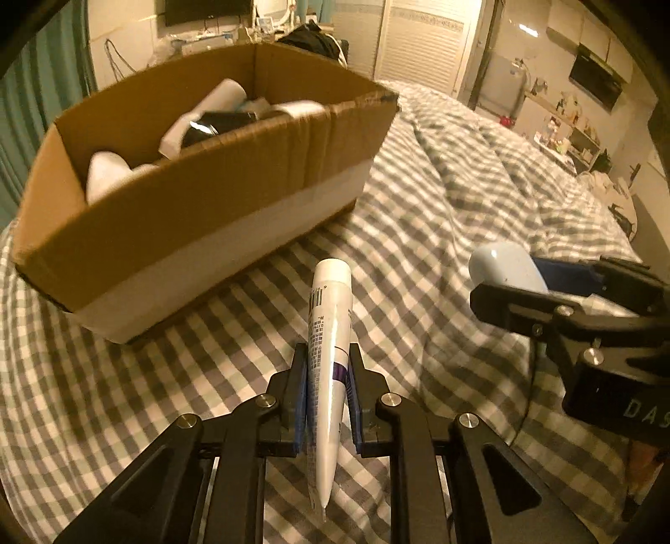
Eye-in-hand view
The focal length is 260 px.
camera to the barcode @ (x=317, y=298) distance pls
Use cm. Somewhere near 11.9 cm.
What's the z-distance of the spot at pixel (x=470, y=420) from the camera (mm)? The spot at pixel (x=470, y=420) sits about 61 mm away.
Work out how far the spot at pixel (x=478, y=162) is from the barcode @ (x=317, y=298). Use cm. It comes to 28.4 cm.
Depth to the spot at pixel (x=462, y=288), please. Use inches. I'd say 6.5 in.
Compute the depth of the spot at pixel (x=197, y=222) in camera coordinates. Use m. The spot at pixel (x=197, y=222) sits about 0.093 m away.
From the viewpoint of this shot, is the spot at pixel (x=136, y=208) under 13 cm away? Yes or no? yes
